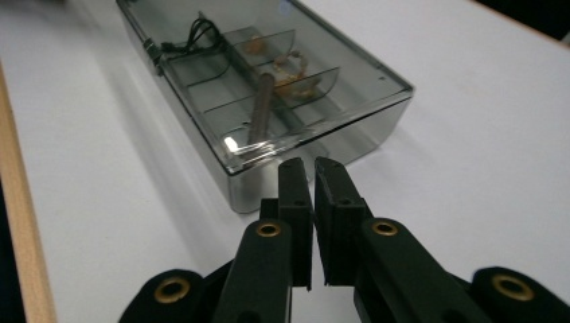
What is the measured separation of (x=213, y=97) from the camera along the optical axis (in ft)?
0.724

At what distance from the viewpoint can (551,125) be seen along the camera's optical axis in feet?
0.796

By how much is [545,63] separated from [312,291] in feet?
1.150

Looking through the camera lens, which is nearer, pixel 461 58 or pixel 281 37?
pixel 281 37

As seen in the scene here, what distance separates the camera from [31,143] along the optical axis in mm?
180

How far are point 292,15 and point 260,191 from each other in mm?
164

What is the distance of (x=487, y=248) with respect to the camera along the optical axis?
166mm

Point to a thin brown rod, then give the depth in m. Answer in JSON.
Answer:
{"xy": [261, 109], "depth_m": 0.187}

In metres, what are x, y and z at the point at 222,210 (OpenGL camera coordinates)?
(-0.035, -0.028, -0.165)

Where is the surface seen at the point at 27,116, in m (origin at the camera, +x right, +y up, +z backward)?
(-0.171, 0.030, -0.193)

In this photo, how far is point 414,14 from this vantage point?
0.352 m

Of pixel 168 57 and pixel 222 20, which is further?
pixel 222 20

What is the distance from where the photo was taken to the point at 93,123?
0.195 metres

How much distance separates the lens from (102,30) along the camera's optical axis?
264mm

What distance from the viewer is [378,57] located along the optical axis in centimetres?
28.3

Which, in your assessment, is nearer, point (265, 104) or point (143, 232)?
point (143, 232)

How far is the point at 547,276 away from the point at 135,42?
0.300 metres

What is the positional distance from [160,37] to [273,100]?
12.8cm
